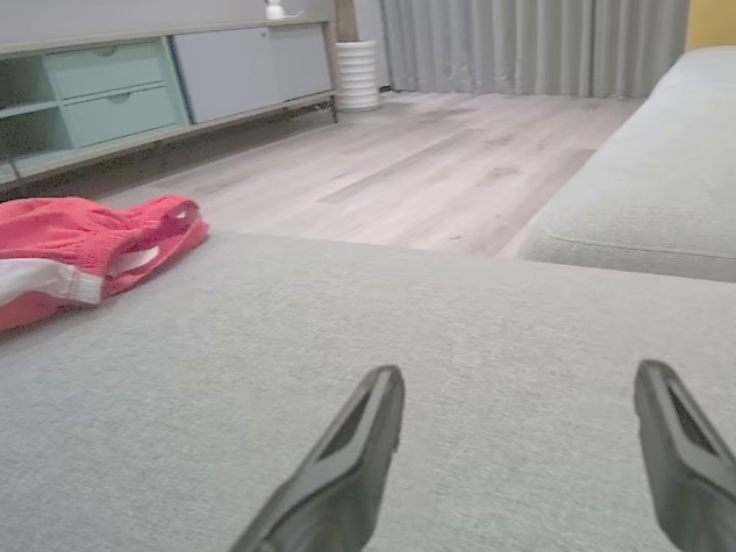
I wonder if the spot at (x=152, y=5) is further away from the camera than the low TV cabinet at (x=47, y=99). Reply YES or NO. YES
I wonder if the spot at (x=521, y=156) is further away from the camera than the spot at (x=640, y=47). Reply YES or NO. NO
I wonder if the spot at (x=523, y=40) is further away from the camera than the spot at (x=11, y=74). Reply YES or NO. YES
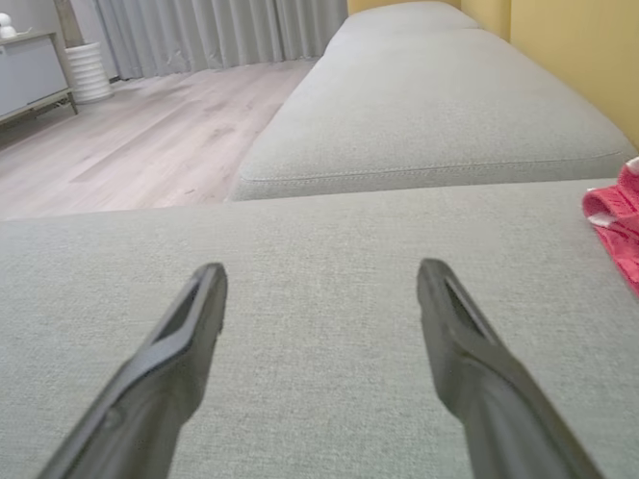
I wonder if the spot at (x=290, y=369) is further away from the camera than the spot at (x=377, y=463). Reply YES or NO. YES
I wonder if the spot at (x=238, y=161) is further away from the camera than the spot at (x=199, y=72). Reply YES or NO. NO
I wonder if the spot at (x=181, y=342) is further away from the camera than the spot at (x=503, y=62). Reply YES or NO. NO
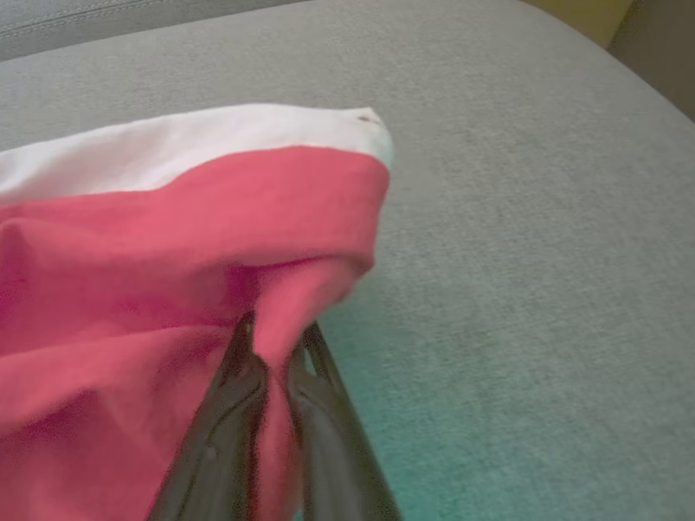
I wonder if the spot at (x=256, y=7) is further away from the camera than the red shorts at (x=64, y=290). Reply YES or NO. YES
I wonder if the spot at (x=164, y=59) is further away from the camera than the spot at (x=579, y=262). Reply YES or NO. YES
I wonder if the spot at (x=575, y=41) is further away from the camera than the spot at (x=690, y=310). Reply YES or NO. YES
